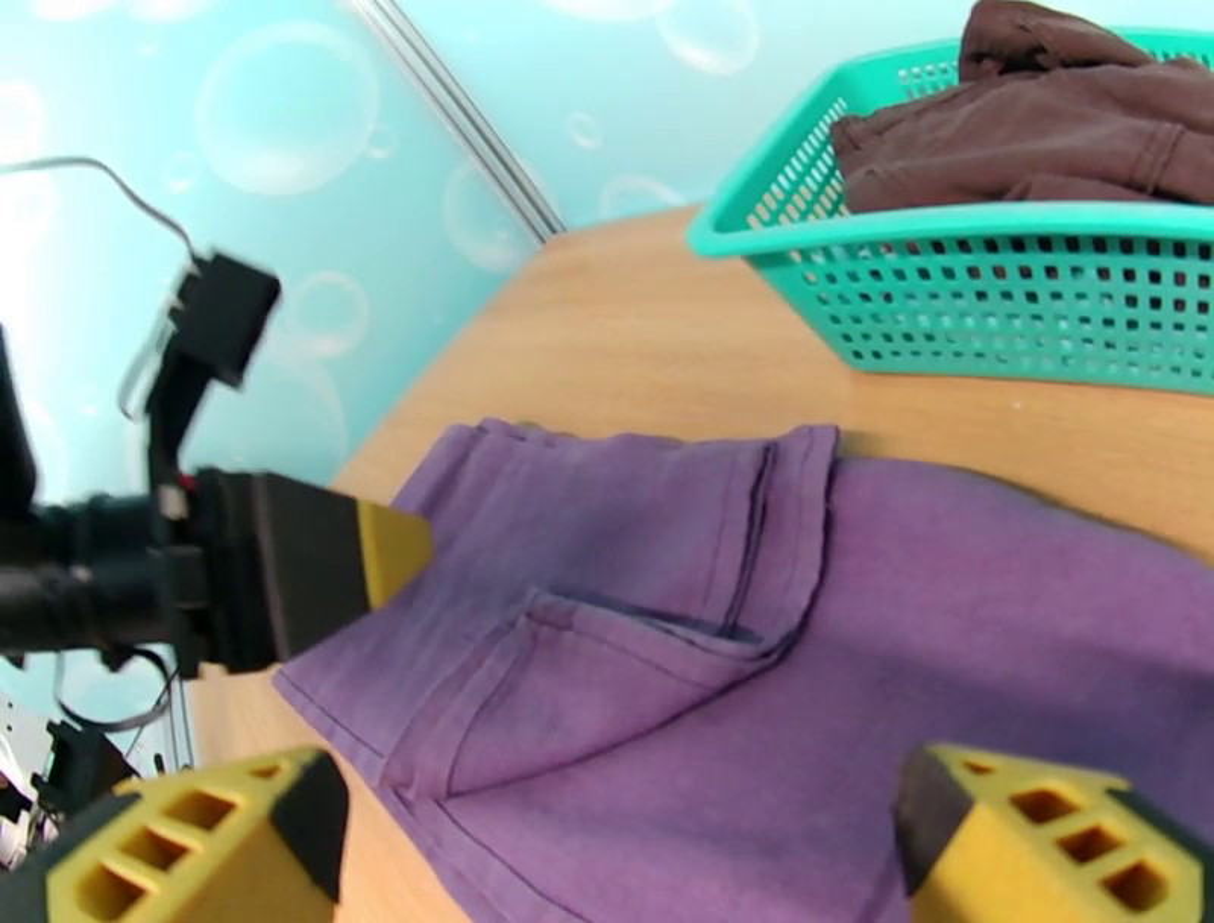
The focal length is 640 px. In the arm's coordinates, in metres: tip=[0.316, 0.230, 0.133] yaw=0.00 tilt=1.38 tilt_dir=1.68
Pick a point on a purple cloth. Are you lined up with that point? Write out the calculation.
Purple cloth: pixel (668, 661)
Where the gripper would land if lowered vertically: (813, 893)
Gap right in the image ~ -0.038 m
Gap up in the image ~ 0.096 m
Image right, in the arm's axes = (cos(yaw), sin(yaw)) = (cos(0.00), sin(0.00)) = (1.000, 0.000)
Image up, in the arm's axes = (-sin(yaw), cos(yaw)) = (0.000, 1.000)
Move = gap right * image right + gap up * image up = -0.038 * (1.000, 0.000) + 0.096 * (0.000, 1.000) = (-0.038, 0.096) m
Goal = tip + move = (0.316, 0.230) + (-0.038, 0.096) = (0.278, 0.326) m
Distance to move = sqrt((-0.038)**2 + 0.096**2) = 0.103 m
Lined up (within 0.02 m)? 0.103 >= 0.02, so no
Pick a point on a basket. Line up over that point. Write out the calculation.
Basket: pixel (1017, 290)
Where the gripper would land if lowered vertically: (813, 893)
Gap right in the image ~ 0.136 m
Gap up in the image ~ 0.152 m
Image right, in the arm's axes = (cos(yaw), sin(yaw)) = (cos(0.00), sin(0.00)) = (1.000, 0.000)
Image up, in the arm's axes = (-sin(yaw), cos(yaw)) = (0.000, 1.000)
Move = gap right * image right + gap up * image up = 0.136 * (1.000, 0.000) + 0.152 * (0.000, 1.000) = (0.136, 0.152) m
Goal = tip + move = (0.316, 0.230) + (0.136, 0.152) = (0.452, 0.382) m
Distance to move = sqrt(0.136**2 + 0.152**2) = 0.204 m
Already lined up (within 0.02 m)? 0.204 >= 0.02, so no
